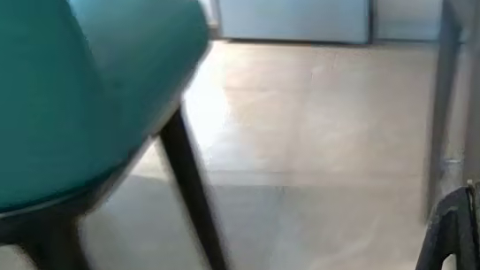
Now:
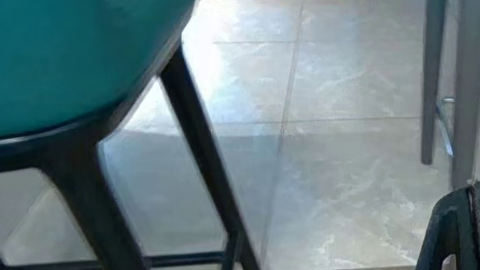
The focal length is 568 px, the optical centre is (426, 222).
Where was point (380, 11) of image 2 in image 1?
[390, 64]
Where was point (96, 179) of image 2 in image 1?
[73, 252]
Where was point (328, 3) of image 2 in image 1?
[338, 54]
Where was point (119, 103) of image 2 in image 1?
[106, 176]
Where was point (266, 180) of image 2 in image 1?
[264, 232]
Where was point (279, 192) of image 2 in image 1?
[277, 246]
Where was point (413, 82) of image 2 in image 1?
[418, 137]
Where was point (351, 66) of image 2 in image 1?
[357, 118]
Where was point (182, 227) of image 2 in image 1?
out of view
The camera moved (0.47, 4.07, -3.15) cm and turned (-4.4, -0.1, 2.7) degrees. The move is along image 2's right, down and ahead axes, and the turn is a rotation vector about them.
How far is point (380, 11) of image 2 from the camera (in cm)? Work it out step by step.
Match in image 1: (390, 64)
Lens distortion: small
With the camera's turn undone = (390, 64) rotated by (4.4, 0.1, -2.7) degrees = (381, 18)
Shift in y = 18 - 11 = 7 px, too small to triangulate
Depth: about 227.1 cm
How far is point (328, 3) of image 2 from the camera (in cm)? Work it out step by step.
Match in image 1: (338, 54)
Lens distortion: small
With the camera's turn undone = (338, 54) rotated by (4.4, 0.1, -2.7) degrees = (328, 10)
Shift in y = 10 - 3 = 7 px, too small to triangulate
Depth: about 233.3 cm
